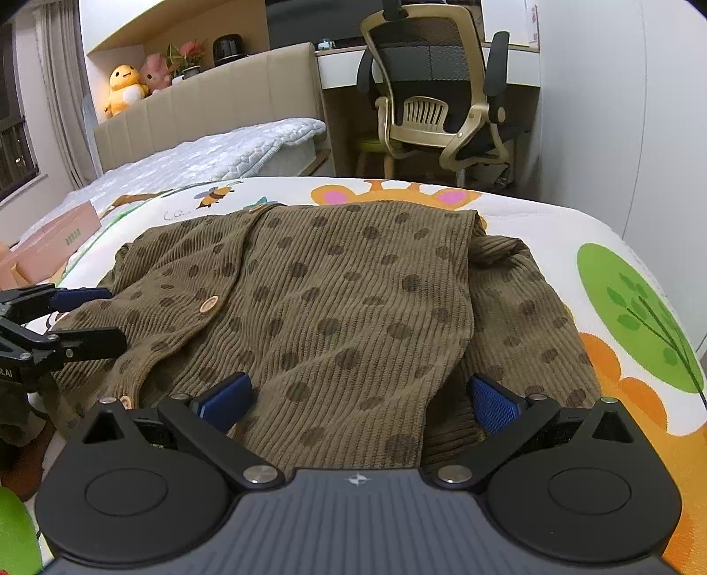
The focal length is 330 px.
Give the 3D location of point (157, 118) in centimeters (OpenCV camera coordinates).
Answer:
(-103.0, -93.6, 128.4)

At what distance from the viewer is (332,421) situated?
0.101m

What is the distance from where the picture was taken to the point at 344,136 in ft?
4.696

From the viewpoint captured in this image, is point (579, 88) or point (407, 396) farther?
point (579, 88)

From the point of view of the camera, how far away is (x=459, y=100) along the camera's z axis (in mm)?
906

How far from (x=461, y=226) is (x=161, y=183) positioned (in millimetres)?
786

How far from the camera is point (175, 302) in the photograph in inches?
6.52

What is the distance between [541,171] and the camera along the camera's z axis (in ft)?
3.875

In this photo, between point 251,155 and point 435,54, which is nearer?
point 251,155

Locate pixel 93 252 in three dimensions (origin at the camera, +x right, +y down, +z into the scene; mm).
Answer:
(-380, -70, 358)

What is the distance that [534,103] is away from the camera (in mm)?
1090

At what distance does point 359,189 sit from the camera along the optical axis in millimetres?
343

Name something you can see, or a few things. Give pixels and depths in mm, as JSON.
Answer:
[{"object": "brown dotted cardigan", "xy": [336, 301], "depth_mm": 137}]

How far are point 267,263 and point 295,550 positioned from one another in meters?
0.140

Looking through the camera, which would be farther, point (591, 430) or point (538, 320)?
point (538, 320)

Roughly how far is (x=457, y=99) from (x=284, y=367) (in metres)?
1.102

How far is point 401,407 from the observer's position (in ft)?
0.326

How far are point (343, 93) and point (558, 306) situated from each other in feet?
4.818
